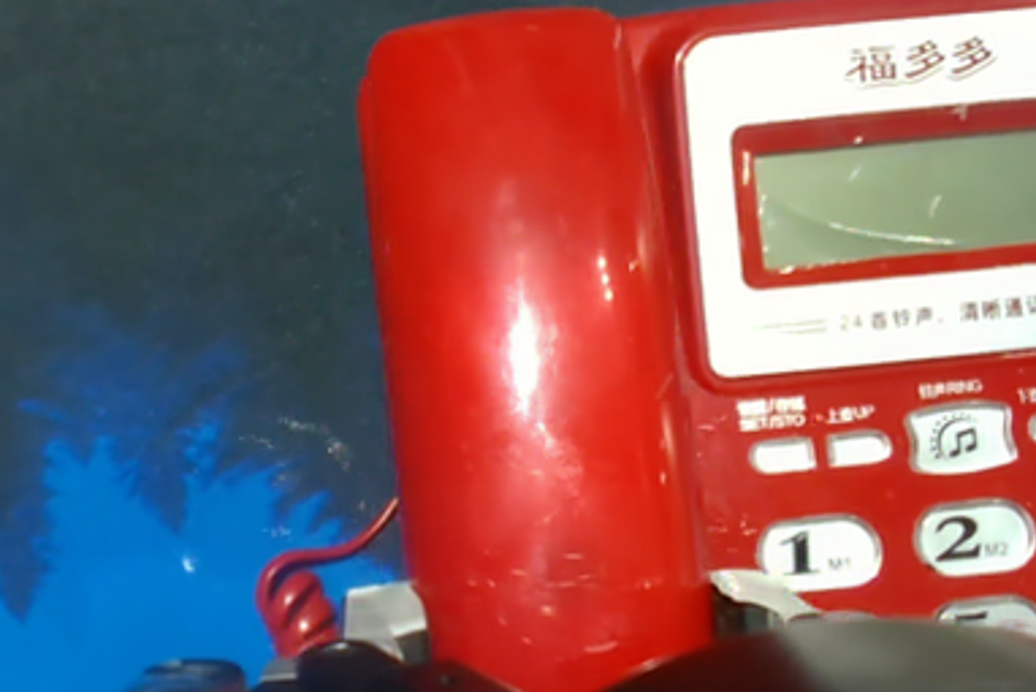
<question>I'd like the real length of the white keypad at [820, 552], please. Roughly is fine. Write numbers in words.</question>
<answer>twenty-four millimetres</answer>
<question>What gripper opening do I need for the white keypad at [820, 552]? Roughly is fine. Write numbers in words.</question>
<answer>fourteen millimetres</answer>
